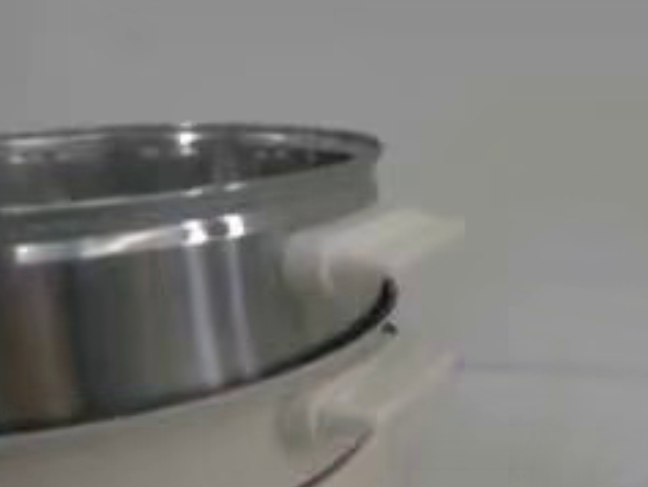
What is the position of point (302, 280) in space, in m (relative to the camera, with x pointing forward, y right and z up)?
(0.350, -0.007, -0.014)

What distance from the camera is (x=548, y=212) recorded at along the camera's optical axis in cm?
69.6

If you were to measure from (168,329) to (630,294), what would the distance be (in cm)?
45.5

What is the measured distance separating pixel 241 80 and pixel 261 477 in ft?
1.607

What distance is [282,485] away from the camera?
0.364 metres

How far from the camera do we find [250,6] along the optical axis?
775 millimetres

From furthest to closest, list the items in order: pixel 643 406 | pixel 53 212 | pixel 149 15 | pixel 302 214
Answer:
pixel 149 15
pixel 643 406
pixel 302 214
pixel 53 212

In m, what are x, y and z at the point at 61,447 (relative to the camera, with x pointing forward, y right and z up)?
(0.326, -0.087, -0.070)

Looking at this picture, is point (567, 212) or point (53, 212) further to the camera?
point (567, 212)

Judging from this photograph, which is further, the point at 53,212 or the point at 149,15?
the point at 149,15

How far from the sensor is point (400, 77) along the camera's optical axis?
730 mm

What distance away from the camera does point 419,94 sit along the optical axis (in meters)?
0.726

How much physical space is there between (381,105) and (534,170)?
135 millimetres

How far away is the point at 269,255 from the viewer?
1.144 ft

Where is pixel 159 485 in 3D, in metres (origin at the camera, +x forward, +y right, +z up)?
(0.340, -0.058, -0.088)

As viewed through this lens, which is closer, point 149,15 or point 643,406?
point 643,406

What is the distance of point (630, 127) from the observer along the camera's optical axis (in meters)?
0.656

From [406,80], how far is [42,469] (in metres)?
0.479

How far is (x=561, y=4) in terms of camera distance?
66.3 centimetres

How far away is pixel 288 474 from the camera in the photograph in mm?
365

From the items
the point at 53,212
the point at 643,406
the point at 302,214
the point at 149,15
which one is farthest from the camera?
the point at 149,15

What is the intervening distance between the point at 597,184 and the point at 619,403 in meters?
0.169

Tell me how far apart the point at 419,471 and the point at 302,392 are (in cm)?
24.6
